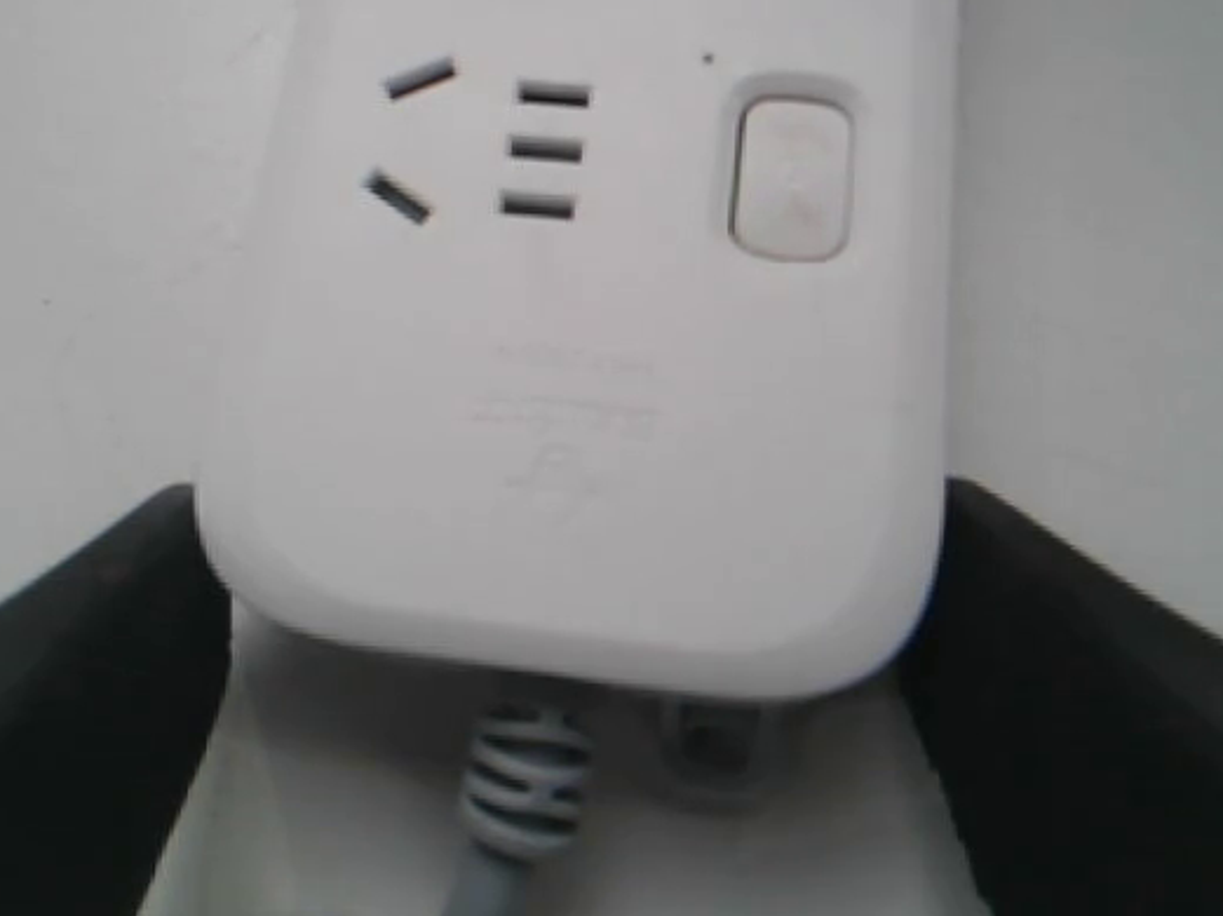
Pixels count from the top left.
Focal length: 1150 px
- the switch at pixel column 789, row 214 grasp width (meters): 0.011
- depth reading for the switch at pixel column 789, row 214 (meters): 0.106
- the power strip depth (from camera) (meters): 0.100
